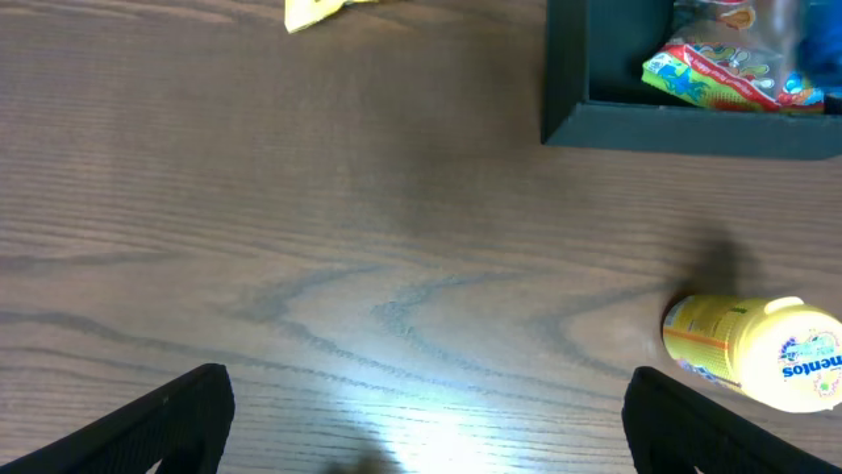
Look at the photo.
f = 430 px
Prompt: For alignment with the gummy packet at column 724, row 66, what lateral step should the arm take? Answer in inches. Answer in JSON. Count right as positive.
Response: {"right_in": 7.6}

Prompt: Test item: indicate whether the container at column 758, row 344 is located left or right of the gripper. Answer in JSON.
Response: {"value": "right"}

Prompt: Give the up/down error between the gripper's forward axis and the gummy packet at column 724, row 66, measured in the wrist camera view. Answer in inches. Answer in JSON. Positive means down.
Response: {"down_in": -2.0}

Prompt: Find the distance between the container at column 758, row 344 and the camera. Answer in inches. Answer in JSON.
Response: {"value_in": 8.4}

Prompt: Moving forward 20 in along where it's aimed, does the hand stay short of the gummy packet at column 724, row 66? Answer in JSON.
Response: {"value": false}

